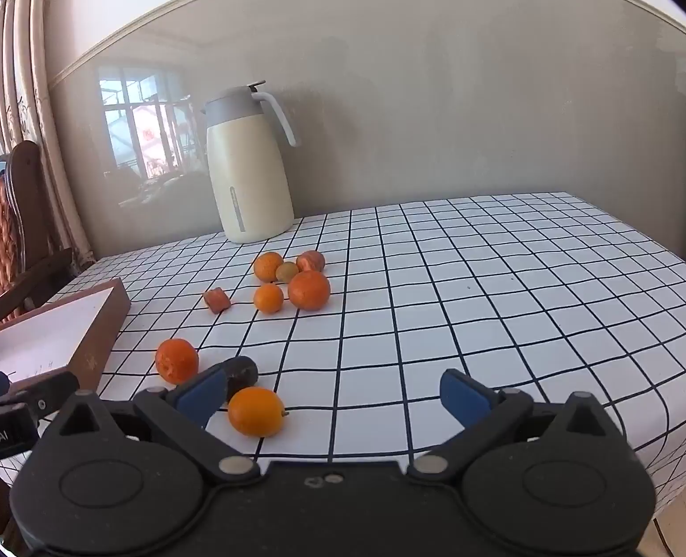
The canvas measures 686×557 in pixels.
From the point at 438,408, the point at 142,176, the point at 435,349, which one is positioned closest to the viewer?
the point at 438,408

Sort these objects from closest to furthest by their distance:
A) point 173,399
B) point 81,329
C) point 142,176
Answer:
1. point 173,399
2. point 81,329
3. point 142,176

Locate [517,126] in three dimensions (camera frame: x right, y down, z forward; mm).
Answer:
(352, -311, 551)

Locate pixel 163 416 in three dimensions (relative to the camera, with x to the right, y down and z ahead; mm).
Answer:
(-44, 33, 67)

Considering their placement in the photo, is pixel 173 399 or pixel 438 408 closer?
pixel 173 399

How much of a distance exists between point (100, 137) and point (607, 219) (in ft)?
3.54

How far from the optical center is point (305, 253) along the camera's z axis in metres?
0.39

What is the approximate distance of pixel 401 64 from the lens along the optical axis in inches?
20.55

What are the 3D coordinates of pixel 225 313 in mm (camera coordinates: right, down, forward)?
(-130, 38, 348)

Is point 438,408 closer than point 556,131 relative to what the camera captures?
Yes

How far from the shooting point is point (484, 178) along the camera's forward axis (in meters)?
0.60

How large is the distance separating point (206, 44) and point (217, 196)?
34.6cm

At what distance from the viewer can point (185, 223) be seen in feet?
2.24

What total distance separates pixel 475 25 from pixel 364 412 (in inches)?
27.12

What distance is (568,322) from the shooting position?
0.24m

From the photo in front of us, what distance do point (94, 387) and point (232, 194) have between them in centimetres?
36.2

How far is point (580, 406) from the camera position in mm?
67

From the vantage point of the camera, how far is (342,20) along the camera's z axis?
0.49 meters

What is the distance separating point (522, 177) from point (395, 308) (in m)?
0.50

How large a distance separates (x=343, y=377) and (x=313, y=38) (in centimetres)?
59.7

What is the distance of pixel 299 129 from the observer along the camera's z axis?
59.0cm

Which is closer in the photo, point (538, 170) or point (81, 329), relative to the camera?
point (81, 329)

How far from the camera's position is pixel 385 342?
0.863 ft
